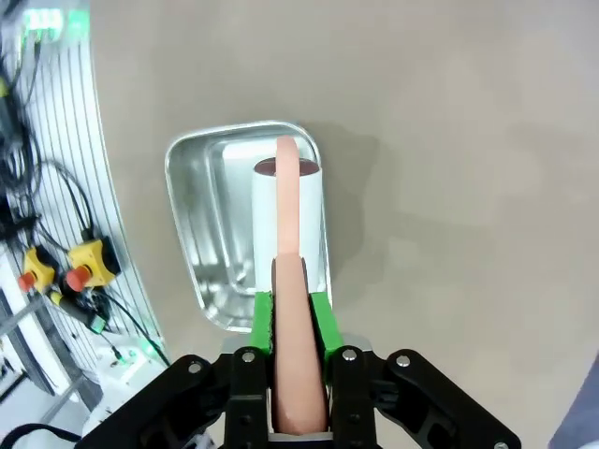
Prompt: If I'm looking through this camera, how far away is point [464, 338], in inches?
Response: roughly 12.9 inches

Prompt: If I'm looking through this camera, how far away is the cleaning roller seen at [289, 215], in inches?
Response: roughly 7.1 inches

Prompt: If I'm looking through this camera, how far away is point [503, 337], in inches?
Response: roughly 12.6 inches

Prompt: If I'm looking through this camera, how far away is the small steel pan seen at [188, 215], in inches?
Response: roughly 11.4 inches

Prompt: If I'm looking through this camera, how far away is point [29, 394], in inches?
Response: roughly 34.9 inches

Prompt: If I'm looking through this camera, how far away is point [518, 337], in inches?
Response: roughly 12.4 inches

